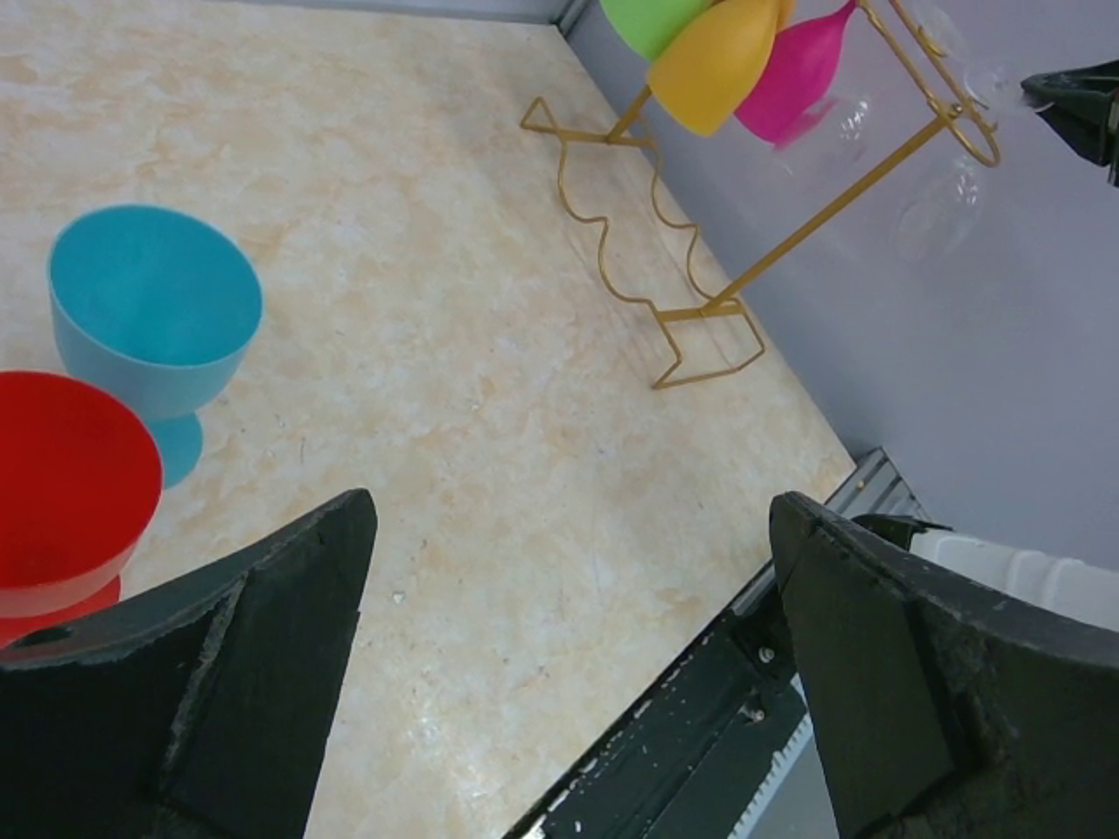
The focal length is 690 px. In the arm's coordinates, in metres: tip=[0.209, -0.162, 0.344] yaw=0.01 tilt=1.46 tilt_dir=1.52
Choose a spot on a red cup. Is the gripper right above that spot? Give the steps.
Red cup: pixel (79, 455)
Spot straight below the gripper: (289, 724)
Error right in the picture ~ -0.126 m
Error up in the picture ~ 0.074 m
Picture right, in the arm's axes = (cos(yaw), sin(yaw)) = (cos(0.01), sin(0.01)) = (1.000, 0.010)
Picture up, in the arm's axes = (-sin(yaw), cos(yaw)) = (-0.010, 1.000)
Move = error right * picture right + error up * picture up = -0.126 * (1.000, 0.010) + 0.074 * (-0.010, 1.000) = (-0.127, 0.073) m
Target = tip + move = (0.209, -0.162) + (-0.127, 0.073) = (0.082, -0.089) m
Distance to move = sqrt((-0.127)**2 + 0.073**2) = 0.146 m
Lined up (within 0.02 m)? 0.146 >= 0.02, so no
